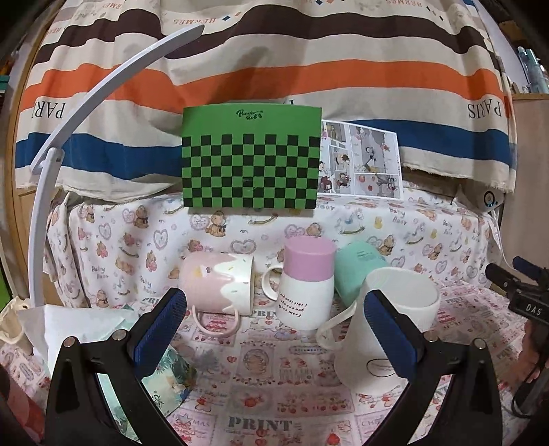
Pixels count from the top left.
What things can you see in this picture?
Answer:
There are several mugs and cups, a green and black checkered item, a striped cloth, a printed sheet with cartoon pictures, a patterned cloth and black gripper fingers.
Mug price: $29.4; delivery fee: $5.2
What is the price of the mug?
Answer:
The mug costs $29.4.
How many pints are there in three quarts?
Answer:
There are six pints in three quarts.
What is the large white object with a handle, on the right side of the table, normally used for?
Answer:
It is a mug, normally used for holding drinks.
Is the white cup near <357, 349> at less than 60 mm from the camera?
Answer:
No.
Which sits further from the lens, the pink-and-white mug near <220, 286> or the point near <165, 374>?
Answer:
The pink-and-white mug.
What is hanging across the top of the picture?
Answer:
A striped cloth
